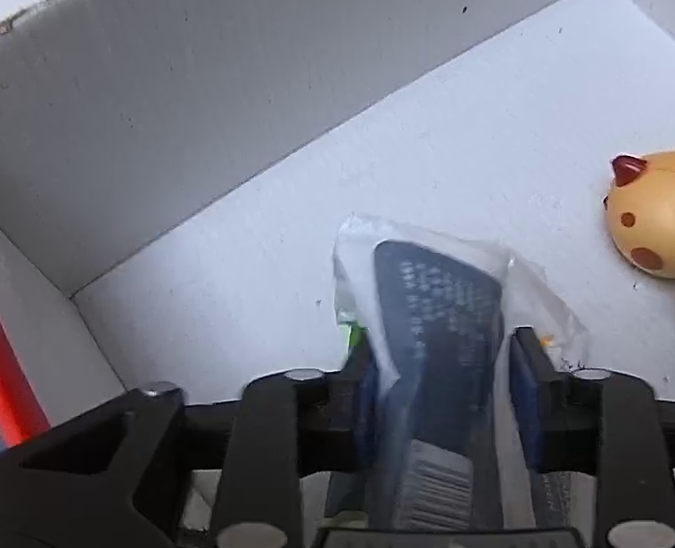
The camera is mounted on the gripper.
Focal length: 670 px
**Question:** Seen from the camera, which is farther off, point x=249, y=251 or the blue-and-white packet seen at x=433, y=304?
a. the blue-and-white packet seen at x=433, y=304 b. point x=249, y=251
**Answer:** b

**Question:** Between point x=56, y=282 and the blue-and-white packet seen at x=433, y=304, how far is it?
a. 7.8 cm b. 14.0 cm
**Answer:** b

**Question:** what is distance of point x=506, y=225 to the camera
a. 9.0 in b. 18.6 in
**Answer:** a

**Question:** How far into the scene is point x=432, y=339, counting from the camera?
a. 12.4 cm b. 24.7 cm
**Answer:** a

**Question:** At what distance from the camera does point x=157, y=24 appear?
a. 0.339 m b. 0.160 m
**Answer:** b

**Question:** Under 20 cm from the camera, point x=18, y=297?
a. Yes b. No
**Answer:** a

